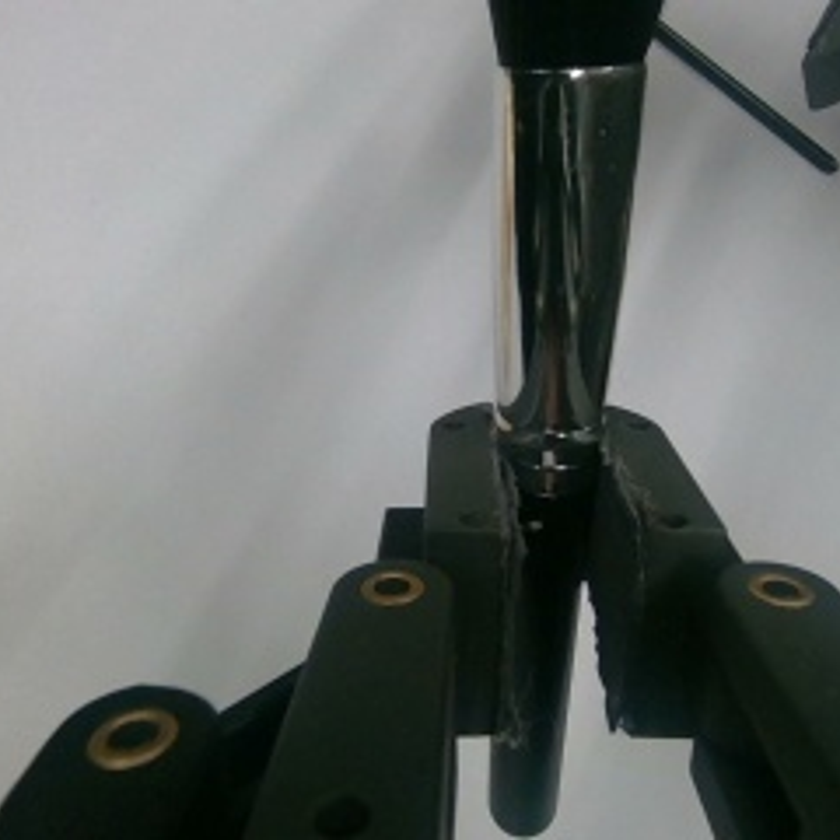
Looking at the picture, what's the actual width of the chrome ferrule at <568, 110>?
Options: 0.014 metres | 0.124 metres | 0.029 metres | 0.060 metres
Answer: 0.014 metres
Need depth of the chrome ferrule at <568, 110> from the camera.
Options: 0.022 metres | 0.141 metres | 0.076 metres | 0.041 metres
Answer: 0.076 metres
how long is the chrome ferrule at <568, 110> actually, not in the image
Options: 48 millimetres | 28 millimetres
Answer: 48 millimetres
